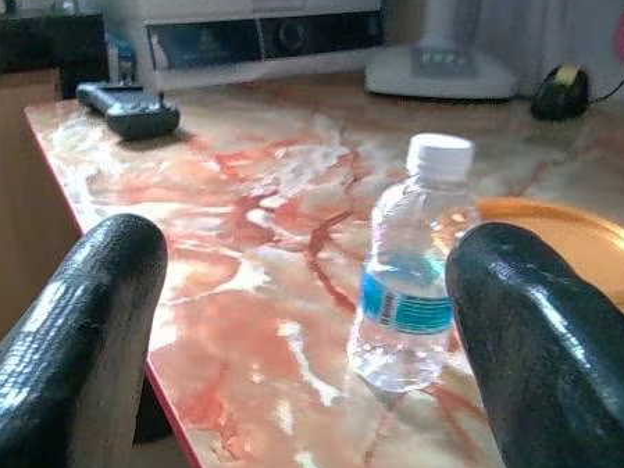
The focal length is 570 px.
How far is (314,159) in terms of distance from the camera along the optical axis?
2.015ft

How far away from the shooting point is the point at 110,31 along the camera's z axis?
105.3 cm

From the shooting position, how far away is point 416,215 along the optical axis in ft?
0.877

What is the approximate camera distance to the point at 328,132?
0.707m

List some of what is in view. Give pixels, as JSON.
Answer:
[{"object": "small clear plastic water bottle", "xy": [412, 265]}]

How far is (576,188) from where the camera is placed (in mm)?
567

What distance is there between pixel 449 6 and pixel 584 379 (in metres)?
0.964

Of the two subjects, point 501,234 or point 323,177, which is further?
point 323,177

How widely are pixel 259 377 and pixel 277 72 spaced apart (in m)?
0.836

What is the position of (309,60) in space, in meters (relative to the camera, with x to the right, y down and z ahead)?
(-0.006, -0.337, 1.092)

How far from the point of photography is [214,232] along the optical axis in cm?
45.0

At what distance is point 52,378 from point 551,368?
58 mm

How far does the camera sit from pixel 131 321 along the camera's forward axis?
81 millimetres

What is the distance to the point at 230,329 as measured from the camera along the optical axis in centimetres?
33.3

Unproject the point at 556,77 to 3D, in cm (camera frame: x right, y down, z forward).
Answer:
(33.4, -21.6, 79.5)

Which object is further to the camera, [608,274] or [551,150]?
[551,150]

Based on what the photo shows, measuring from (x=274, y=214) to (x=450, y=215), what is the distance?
0.791ft

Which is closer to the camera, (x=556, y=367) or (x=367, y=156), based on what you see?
(x=556, y=367)
